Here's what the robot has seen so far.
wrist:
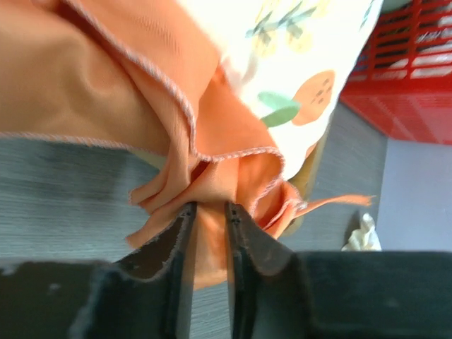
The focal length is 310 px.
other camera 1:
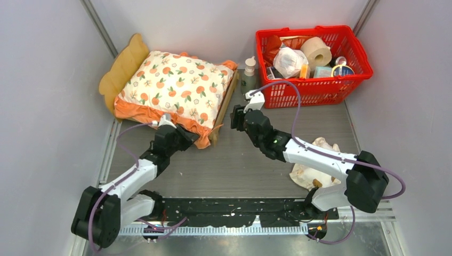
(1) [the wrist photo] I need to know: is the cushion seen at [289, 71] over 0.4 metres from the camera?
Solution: no
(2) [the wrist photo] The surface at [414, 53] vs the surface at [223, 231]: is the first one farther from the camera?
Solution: yes
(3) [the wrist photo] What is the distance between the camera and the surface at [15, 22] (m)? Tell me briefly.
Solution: Around 0.083 metres.
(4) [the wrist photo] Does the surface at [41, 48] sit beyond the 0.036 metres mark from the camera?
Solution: yes
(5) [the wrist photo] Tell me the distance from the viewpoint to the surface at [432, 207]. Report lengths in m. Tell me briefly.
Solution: Maybe 0.717 metres.
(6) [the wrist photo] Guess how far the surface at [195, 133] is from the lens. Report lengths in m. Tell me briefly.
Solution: Depth: 0.117 metres.
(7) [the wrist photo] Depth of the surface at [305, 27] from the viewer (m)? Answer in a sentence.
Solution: The surface at [305, 27] sits about 0.138 metres away.
